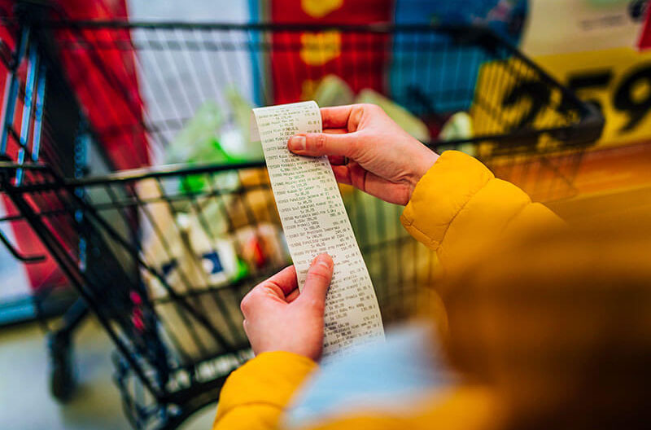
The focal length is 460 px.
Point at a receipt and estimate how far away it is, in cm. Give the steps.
Pixel: (317, 226)
Opposite edges: (276, 107), (361, 344)
Apparent size = sqrt((361 - 276)^2 + (344 - 107)^2) = 252 px
Actual size: about 23.0 cm
Distance = focal length * actual size / apparent size = 460 * 23.0 / 252 = 42.0 cm
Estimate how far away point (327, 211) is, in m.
0.427
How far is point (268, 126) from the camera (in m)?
0.443
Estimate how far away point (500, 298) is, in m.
0.230
